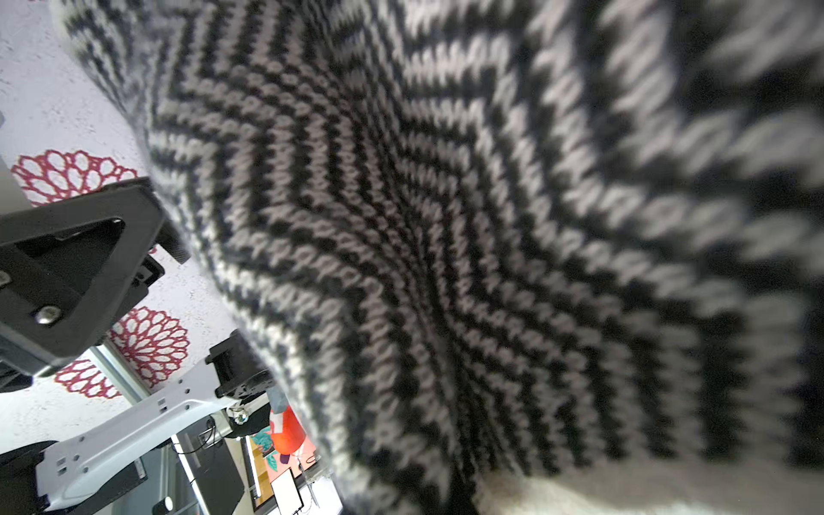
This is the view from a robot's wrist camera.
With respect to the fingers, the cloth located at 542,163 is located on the right.
